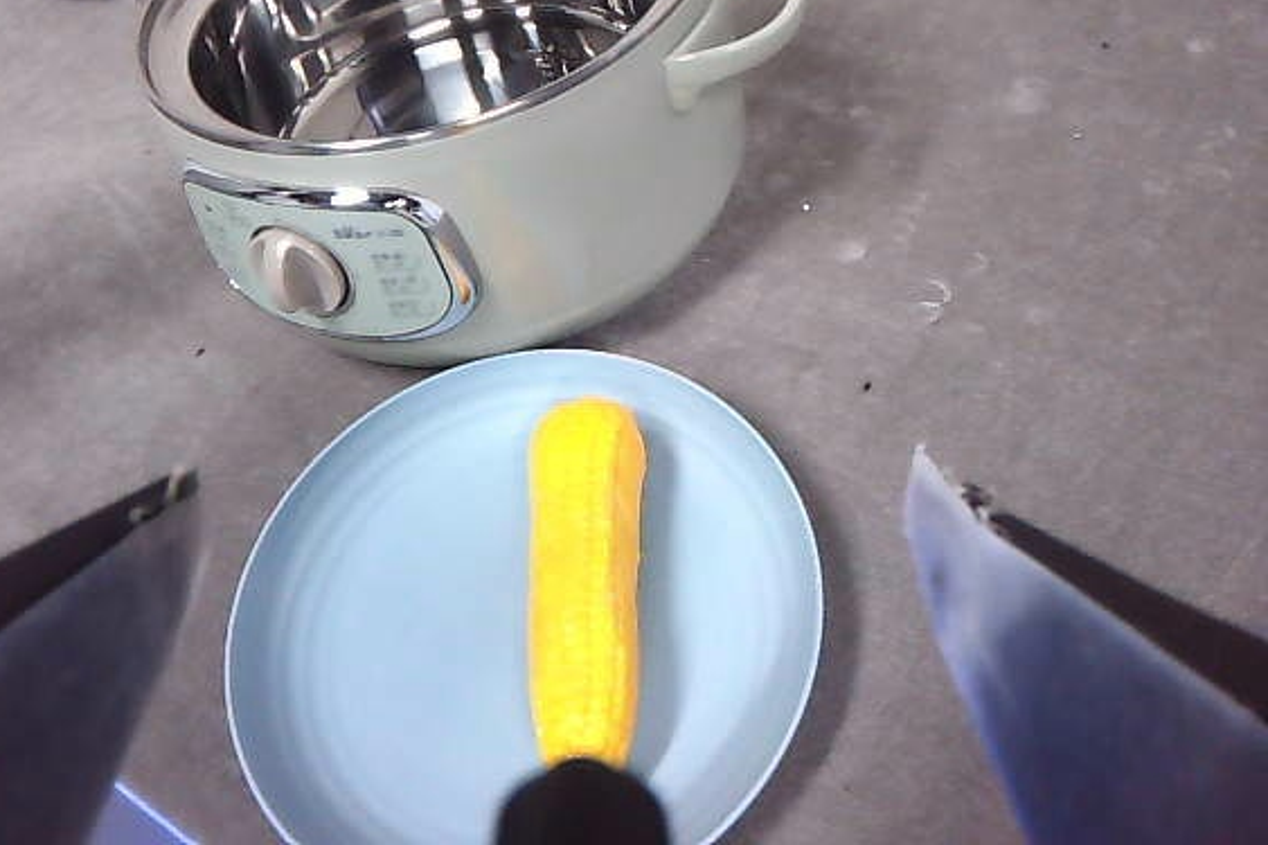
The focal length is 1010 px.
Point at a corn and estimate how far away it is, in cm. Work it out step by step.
Pixel: (588, 456)
Opposite edges: (587, 399), (587, 755)
Apparent span = 755 - 399 = 356 px
True span ≈ 11.9 cm
Depth = focal length × true span / apparent span = 1010 × 11.9 / 356 = 33.8 cm
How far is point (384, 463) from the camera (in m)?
0.393
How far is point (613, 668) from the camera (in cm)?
30.7
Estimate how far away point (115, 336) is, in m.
0.491
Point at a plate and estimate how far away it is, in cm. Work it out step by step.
Pixel: (379, 715)
Opposite edges: (523, 354), (523, 778)
Apparent span = 778 - 354 = 424 px
True span ≈ 15.3 cm
Depth = focal length × true span / apparent span = 1010 × 15.3 / 424 = 36.4 cm
